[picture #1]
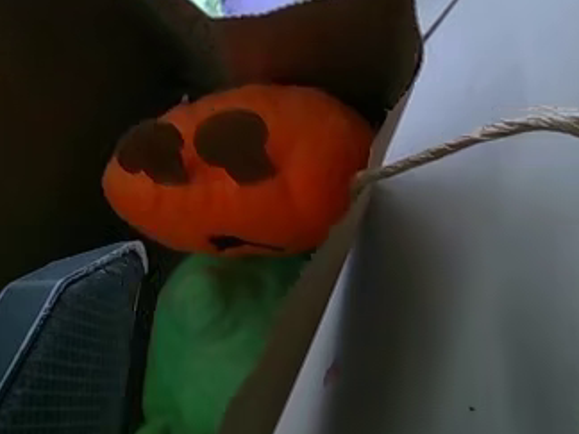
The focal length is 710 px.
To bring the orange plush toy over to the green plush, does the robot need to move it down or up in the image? down
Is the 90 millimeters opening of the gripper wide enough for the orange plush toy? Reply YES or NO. YES
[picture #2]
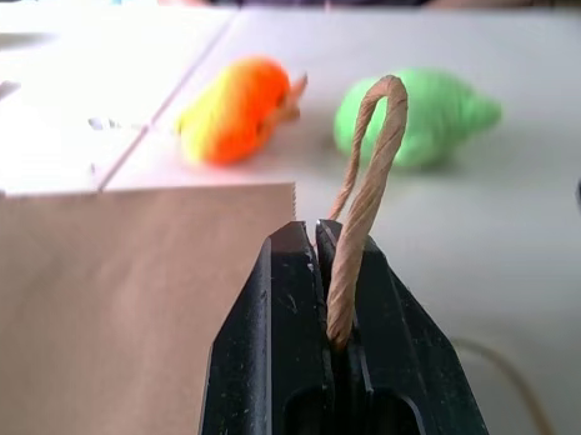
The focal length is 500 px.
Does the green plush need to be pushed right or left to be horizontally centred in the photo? left
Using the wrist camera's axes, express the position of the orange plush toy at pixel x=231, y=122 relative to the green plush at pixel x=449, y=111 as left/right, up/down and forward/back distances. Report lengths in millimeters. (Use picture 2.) 136 millimeters left; 3 millimeters down; 23 millimeters forward
